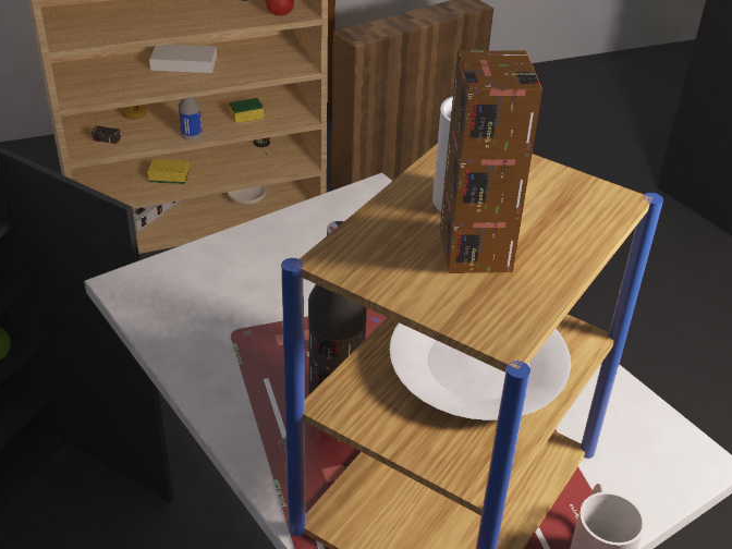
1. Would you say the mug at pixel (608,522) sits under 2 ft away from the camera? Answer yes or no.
no
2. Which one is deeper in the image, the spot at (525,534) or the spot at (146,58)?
spot at (146,58)
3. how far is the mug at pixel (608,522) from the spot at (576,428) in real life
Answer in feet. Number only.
0.6
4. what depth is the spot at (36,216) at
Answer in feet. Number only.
6.3
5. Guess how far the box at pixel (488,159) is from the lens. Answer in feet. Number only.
2.9
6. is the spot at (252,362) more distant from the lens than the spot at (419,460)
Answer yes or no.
yes
